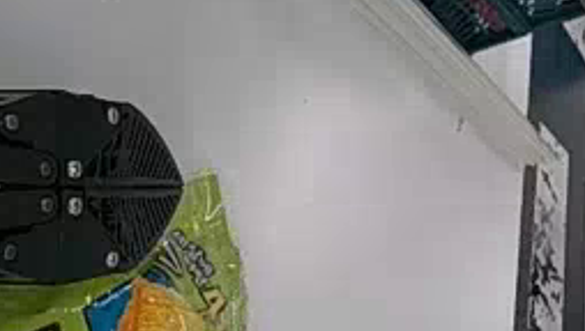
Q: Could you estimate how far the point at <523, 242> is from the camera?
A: The depth is 87.0 inches.
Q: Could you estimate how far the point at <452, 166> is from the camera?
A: The depth is 17.7 inches.
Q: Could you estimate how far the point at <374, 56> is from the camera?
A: The depth is 15.6 inches.
